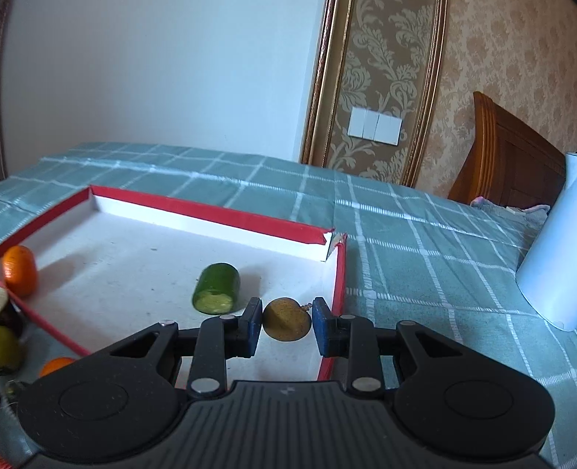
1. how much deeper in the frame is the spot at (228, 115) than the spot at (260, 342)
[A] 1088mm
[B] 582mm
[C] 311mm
B
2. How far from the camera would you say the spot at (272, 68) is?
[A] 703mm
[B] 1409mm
A
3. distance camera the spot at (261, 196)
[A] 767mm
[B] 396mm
B
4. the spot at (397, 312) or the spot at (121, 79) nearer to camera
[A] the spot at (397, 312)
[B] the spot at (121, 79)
A
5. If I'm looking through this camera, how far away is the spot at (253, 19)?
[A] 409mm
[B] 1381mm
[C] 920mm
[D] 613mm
D
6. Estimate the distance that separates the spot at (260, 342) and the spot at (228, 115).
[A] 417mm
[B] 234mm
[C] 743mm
C
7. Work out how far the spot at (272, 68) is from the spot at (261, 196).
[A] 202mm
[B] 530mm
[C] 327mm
B
